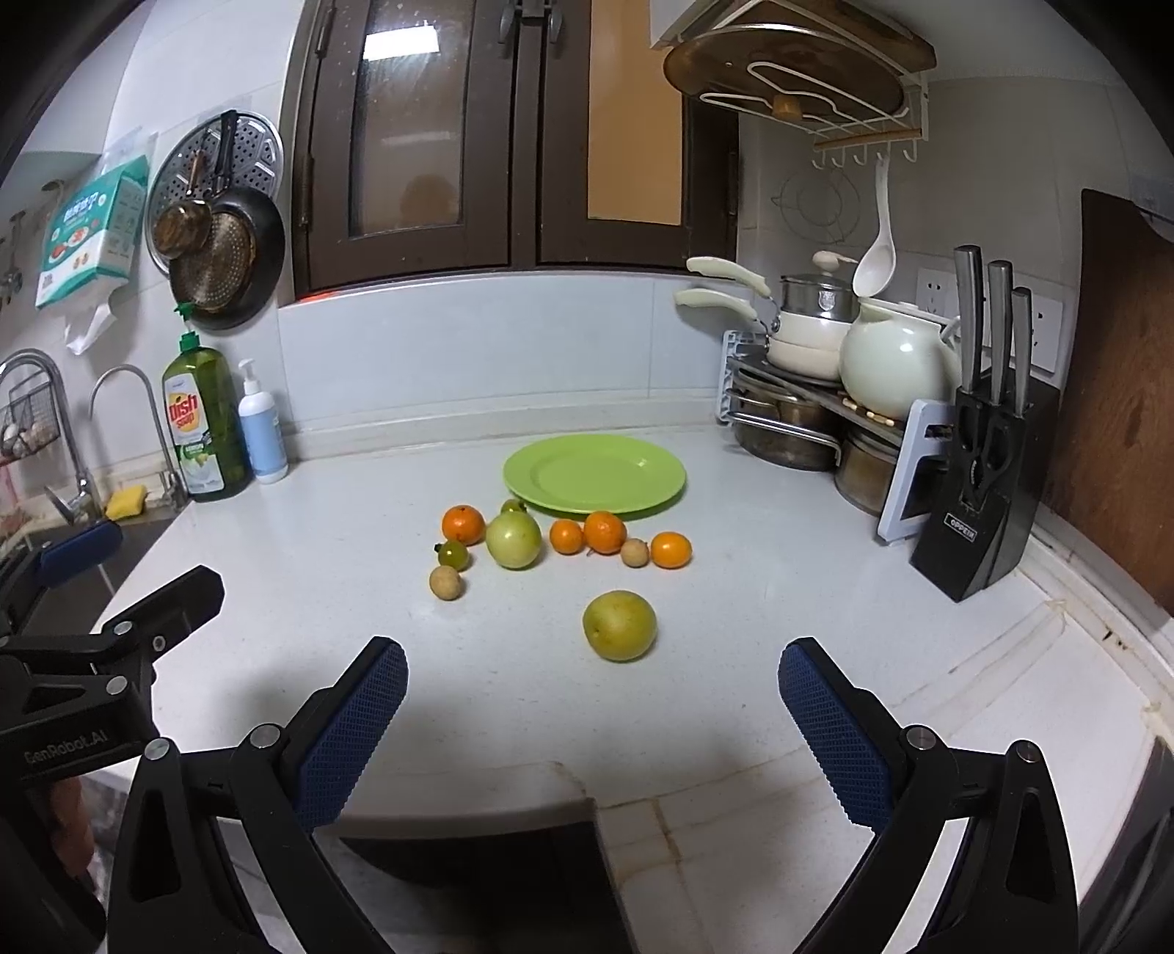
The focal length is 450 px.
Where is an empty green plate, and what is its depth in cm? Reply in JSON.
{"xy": [595, 474], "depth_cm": 56.3}
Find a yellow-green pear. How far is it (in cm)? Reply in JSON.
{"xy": [618, 626], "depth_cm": 28.5}
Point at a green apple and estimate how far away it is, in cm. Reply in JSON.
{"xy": [512, 540], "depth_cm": 37.9}
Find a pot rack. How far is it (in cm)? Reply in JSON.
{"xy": [869, 423], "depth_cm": 42.2}
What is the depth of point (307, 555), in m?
0.398
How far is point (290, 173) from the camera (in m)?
0.442
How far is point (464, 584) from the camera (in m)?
0.375
